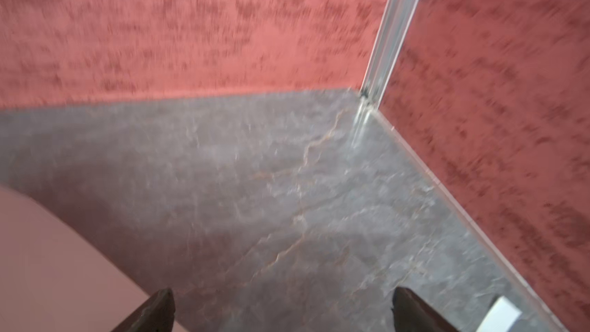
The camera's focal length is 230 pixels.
[request] Is the white strip still farther away than 5 inches along the line the tool tip is pointing? Answer yes or no.
[reply] No
[request] What's the vertical misalignment between the gripper heading and the white strip, seen in the wrist cam?
[reply] Down: 4.0 inches
[request] left or right for the white strip
[reply] Right
